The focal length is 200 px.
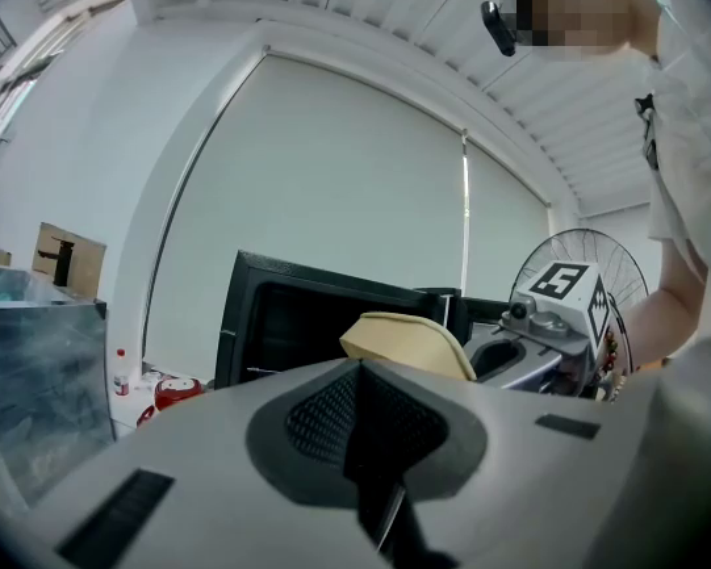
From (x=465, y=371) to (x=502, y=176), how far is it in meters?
2.209

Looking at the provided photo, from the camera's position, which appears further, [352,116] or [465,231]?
[465,231]

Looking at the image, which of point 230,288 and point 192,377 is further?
point 192,377

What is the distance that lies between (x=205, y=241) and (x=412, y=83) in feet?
5.686

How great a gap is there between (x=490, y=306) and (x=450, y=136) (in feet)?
5.385

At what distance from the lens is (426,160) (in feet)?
3.833

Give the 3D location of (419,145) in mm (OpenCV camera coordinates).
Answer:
(459, -968, 1155)

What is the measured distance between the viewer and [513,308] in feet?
0.606

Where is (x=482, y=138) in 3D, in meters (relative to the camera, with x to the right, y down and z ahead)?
(1.171, -1.292, 1.330)

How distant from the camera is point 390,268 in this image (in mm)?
1072

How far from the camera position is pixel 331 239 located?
0.964 meters

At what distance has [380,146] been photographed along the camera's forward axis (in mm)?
1052

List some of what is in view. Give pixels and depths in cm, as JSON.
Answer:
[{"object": "container", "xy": [408, 339], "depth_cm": 15.8}]

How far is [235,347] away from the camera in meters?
0.239

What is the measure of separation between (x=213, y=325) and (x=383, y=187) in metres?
1.139

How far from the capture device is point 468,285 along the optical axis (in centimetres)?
128.3

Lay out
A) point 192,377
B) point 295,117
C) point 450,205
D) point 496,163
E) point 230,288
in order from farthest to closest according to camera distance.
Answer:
point 496,163 → point 450,205 → point 295,117 → point 192,377 → point 230,288

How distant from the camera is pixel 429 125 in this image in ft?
3.919
